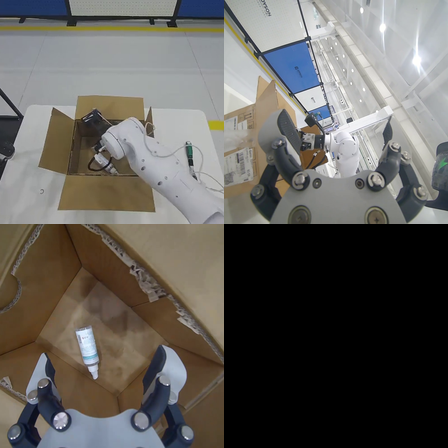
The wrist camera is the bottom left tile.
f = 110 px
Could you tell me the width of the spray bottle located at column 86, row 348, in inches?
1.5 inches.
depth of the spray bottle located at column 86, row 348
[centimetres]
25.2 centimetres.
